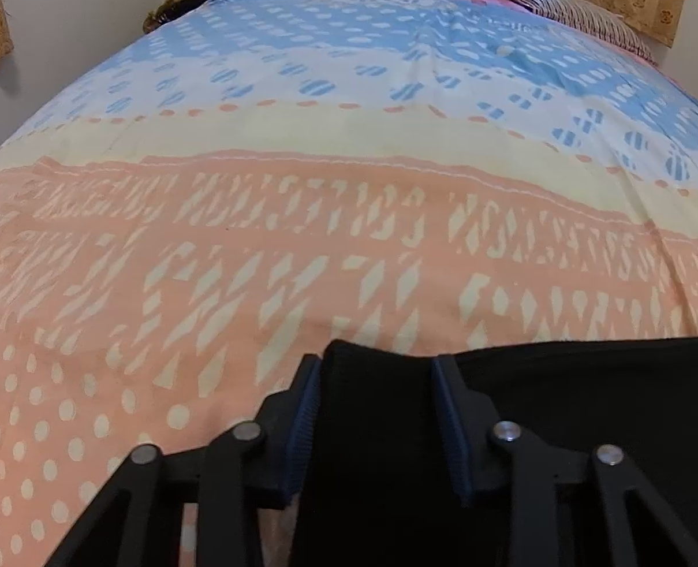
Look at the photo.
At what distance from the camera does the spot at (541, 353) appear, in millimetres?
About 122 mm.
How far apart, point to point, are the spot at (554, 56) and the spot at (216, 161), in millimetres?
About 570 mm.
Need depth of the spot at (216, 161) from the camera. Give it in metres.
About 0.200 m.
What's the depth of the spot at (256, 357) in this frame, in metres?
About 0.130 m.
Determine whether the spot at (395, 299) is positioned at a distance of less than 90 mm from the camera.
No.
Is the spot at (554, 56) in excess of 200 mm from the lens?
Yes.
